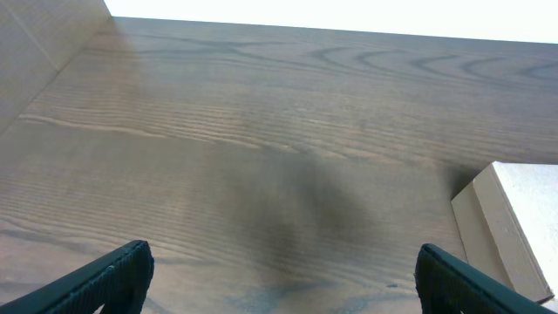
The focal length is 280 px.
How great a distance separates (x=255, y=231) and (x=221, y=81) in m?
0.312

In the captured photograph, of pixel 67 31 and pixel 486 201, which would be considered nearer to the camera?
pixel 486 201

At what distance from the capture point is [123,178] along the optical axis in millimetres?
429

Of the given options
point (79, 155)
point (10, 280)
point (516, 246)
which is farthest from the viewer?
point (79, 155)

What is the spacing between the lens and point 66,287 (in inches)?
2.48

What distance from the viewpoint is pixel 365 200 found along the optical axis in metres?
0.396

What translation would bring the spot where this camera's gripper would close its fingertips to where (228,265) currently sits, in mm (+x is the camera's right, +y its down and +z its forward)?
(-65, 101, 256)

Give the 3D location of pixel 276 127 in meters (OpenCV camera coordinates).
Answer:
(-0.008, -0.049, 0.478)

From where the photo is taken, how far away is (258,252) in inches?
14.14

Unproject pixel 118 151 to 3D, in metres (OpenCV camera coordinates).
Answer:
(-0.267, -0.010, 0.459)

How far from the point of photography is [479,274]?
7.2 cm

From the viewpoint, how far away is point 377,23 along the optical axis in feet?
1.981

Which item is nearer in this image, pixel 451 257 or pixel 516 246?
pixel 451 257

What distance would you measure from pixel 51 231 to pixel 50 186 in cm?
7.9

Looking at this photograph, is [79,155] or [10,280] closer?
[10,280]

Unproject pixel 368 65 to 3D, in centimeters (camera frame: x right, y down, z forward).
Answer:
(17.1, -18.0, 55.8)

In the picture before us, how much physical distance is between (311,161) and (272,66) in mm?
240

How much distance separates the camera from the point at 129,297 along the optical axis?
0.284 ft

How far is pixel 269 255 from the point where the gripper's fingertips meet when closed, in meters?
0.277

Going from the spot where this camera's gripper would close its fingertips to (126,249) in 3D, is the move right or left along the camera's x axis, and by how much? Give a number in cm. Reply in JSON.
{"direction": "left", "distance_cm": 4.6}

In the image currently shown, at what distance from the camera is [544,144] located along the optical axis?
438 mm

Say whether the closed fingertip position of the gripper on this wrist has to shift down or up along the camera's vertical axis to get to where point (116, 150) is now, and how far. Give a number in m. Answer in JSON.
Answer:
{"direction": "up", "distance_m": 0.045}

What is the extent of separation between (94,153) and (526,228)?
57.5 centimetres

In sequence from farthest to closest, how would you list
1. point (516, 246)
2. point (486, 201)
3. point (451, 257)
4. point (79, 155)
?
point (79, 155) > point (486, 201) > point (516, 246) > point (451, 257)

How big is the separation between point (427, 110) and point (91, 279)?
0.525 metres

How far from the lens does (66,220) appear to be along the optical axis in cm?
39.2

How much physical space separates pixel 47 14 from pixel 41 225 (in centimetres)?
42.4
